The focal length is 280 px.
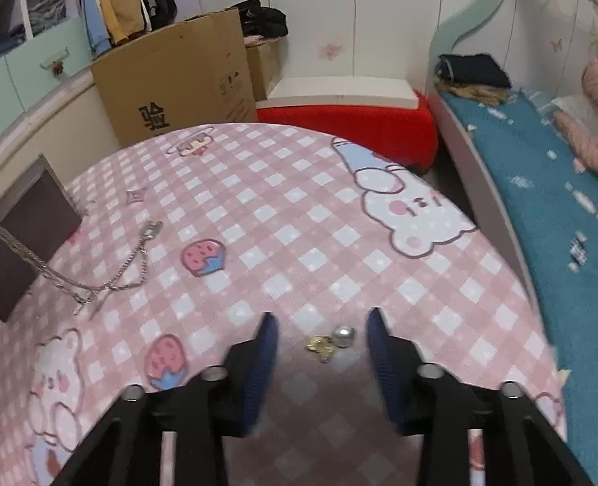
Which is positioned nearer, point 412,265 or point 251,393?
point 251,393

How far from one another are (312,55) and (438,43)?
614 mm

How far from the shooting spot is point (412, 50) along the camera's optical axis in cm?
102.8

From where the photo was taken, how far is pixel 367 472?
8.0cm

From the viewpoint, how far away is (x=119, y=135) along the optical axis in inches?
31.76

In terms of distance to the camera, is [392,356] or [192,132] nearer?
[392,356]

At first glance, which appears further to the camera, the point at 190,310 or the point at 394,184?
the point at 394,184

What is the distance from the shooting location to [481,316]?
4.47 inches

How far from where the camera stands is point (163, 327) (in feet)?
0.433

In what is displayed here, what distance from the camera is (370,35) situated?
101.9 centimetres

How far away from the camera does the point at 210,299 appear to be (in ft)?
0.459

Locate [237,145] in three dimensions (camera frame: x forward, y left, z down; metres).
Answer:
(0.234, 0.055, -0.086)

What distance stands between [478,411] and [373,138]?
3.883ft

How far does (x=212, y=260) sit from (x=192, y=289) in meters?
0.021

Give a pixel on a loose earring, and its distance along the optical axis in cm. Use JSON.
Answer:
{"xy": [328, 342], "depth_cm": 11.8}

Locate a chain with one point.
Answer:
(66, 280)

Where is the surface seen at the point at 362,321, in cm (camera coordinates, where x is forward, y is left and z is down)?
(12.3, -2.9, 3.6)

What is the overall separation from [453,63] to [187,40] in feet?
3.278

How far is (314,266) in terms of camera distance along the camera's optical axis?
145 millimetres
